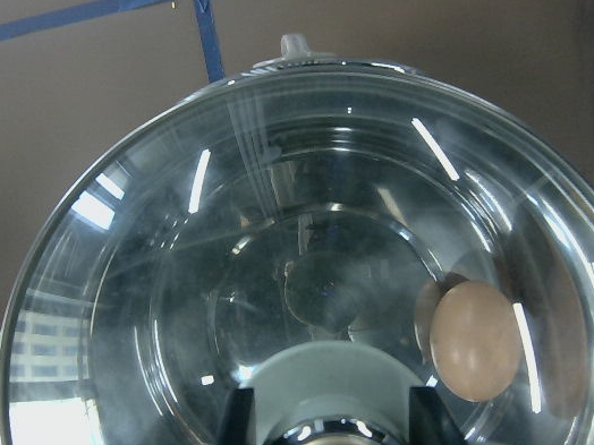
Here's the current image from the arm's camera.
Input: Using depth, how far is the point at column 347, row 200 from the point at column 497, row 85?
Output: 12.1 cm
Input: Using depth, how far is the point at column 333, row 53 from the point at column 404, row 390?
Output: 22.1 cm
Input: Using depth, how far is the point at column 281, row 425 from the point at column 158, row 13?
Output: 26.8 cm
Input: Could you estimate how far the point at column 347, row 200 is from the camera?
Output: 27.6 cm
